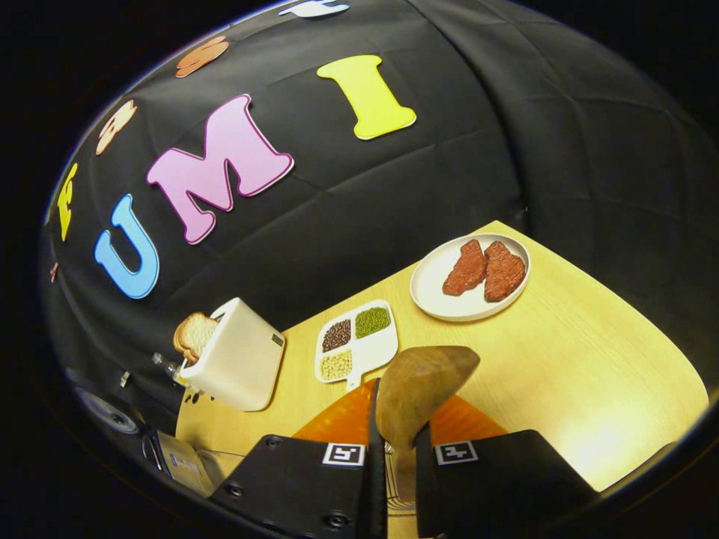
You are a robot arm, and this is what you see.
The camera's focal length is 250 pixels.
**Question:** I want to know how far point (314, 390) is from the camera. In millimeters, please.
**Answer:** About 356 mm.

**Question:** How far is the spoon at (416, 389) located from point (310, 428)? In millimeters, please.
**Answer:** About 56 mm.

**Question:** How much distance separates the camera from the spoon at (416, 389)? In millimeters, please.
**Answer:** About 77 mm.

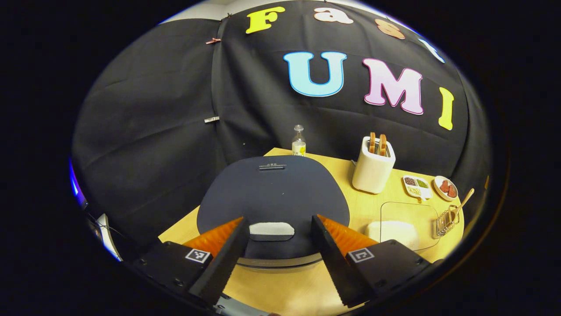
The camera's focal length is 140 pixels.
**Question:** I want to know how far point (289, 259) is from the camera. In millimeters, please.
**Answer:** About 109 mm.

**Question:** How far is point (264, 57) located from the dark-lidded rice cooker at (272, 197)? In millimeters, please.
**Answer:** About 850 mm.

**Question:** How much distance separates the camera from the dark-lidded rice cooker at (272, 197)? In millimeters, please.
**Answer:** About 190 mm.

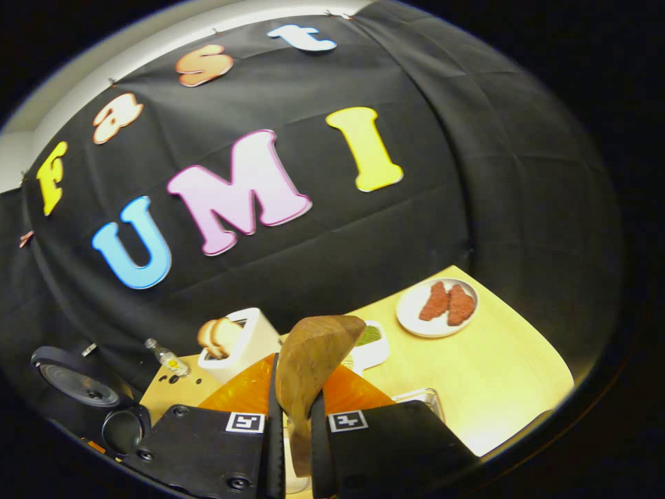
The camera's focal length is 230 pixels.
**Question:** I want to know how far the wooden spoon at (308, 374) is from the camera. In millimeters, please.
**Answer:** About 77 mm.

**Question:** How far is point (173, 348) located from the wooden spoon at (308, 374)? In millimeters, please.
**Answer:** About 1019 mm.

**Question:** How much distance separates the camera from point (173, 348)? In millimeters, please.
**Answer:** About 695 mm.

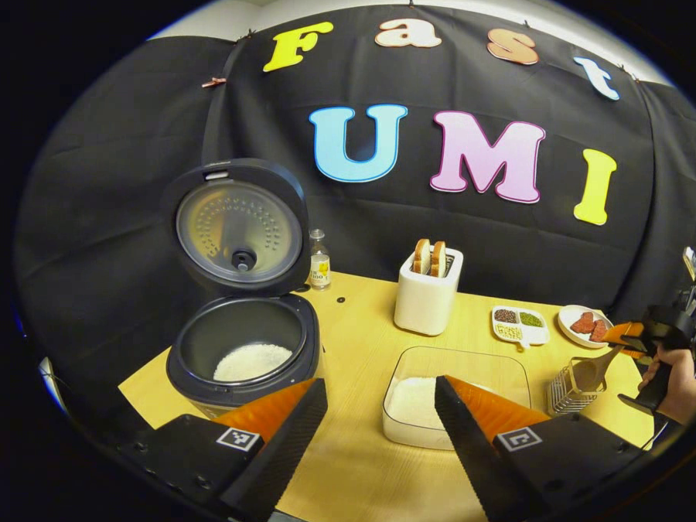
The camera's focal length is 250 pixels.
**Question:** I want to know how far point (351, 346) is from the camera. In millimeters, please.
**Answer:** About 505 mm.

**Question:** How far is the open rice cooker at (239, 349) located from point (351, 346)? In millimeters, please.
**Answer:** About 236 mm.

**Question:** How much distance separates the camera from point (360, 366)? In millimeters, please.
**Answer:** About 441 mm.

